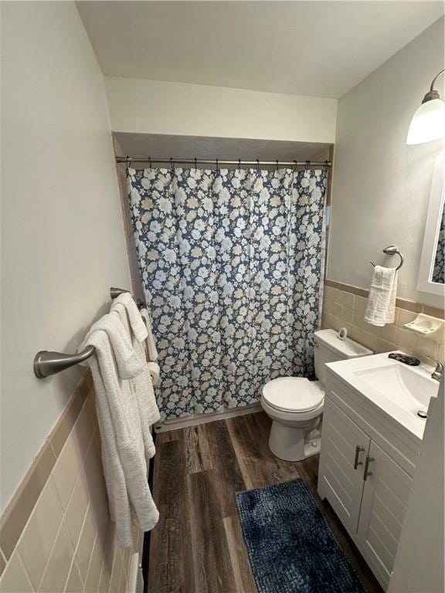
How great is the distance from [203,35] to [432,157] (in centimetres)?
117

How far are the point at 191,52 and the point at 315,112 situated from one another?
2.96ft

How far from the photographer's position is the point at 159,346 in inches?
68.7

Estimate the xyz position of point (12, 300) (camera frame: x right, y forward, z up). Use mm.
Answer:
(-383, 427, -8)

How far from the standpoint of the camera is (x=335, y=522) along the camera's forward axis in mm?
1270

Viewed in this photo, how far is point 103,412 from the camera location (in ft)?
1.94

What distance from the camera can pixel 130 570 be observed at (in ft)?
3.15

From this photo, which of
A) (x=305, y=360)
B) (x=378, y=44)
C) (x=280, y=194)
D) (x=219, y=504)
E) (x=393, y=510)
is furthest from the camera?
(x=305, y=360)

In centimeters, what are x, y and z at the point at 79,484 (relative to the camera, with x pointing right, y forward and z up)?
(-36, 60, -48)

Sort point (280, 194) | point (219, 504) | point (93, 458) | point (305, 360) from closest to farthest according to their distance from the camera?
point (93, 458)
point (219, 504)
point (280, 194)
point (305, 360)

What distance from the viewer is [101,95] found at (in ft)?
3.97

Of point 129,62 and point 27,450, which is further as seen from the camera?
point 129,62

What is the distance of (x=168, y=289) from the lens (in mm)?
1677

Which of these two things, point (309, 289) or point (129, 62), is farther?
point (309, 289)

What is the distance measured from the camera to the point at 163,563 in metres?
1.15

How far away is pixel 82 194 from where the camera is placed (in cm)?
83

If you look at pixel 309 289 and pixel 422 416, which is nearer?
pixel 422 416

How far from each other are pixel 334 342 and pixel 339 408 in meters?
0.56

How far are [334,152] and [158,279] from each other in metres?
1.56

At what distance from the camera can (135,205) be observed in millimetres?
1531

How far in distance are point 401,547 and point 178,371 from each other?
4.83ft

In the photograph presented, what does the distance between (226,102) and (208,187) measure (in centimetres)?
49

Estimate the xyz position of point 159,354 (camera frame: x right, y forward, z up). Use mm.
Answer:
(-475, 1764, -440)
